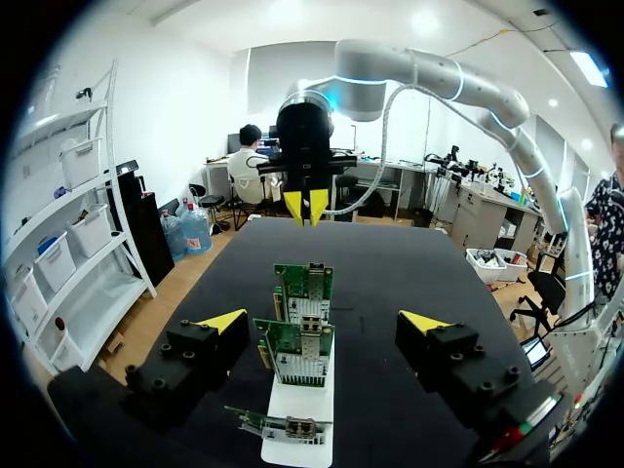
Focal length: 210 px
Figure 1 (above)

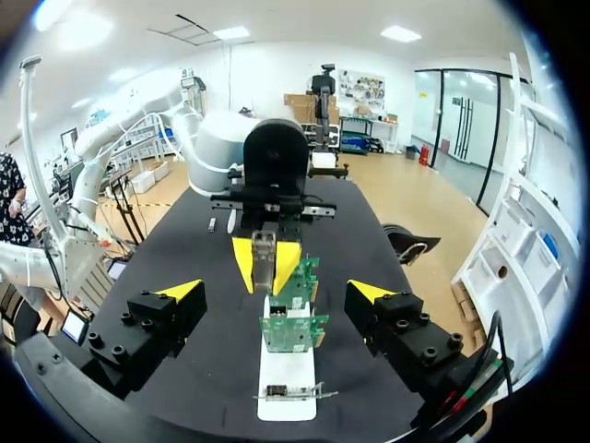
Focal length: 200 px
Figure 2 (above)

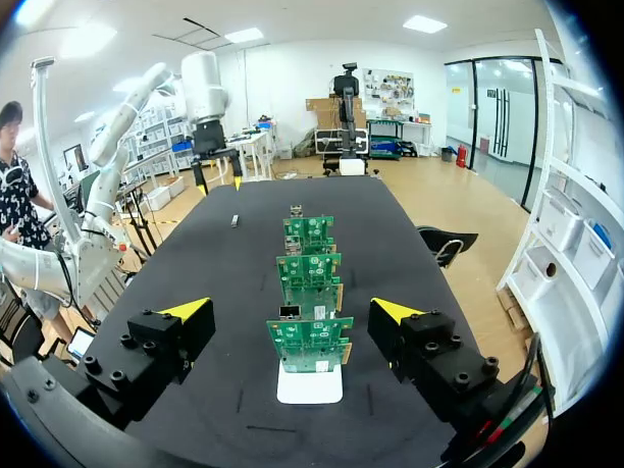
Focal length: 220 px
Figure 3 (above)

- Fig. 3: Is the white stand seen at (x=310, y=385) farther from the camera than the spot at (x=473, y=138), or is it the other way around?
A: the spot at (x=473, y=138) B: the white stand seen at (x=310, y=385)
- A: the spot at (x=473, y=138)
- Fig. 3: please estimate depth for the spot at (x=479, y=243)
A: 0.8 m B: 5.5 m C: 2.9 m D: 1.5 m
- D: 1.5 m
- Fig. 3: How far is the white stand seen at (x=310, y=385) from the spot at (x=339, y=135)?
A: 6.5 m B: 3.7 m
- B: 3.7 m
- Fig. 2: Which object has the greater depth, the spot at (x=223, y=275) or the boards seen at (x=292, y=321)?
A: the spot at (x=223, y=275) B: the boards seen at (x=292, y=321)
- A: the spot at (x=223, y=275)
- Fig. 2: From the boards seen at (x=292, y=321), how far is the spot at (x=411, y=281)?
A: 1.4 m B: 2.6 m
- A: 1.4 m
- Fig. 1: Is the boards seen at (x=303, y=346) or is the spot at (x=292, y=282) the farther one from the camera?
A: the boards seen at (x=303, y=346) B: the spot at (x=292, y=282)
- B: the spot at (x=292, y=282)
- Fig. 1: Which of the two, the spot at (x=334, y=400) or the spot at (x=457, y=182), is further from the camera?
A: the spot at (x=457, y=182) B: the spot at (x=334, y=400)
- A: the spot at (x=457, y=182)
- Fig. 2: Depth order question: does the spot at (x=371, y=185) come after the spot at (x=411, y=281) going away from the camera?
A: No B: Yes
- B: Yes
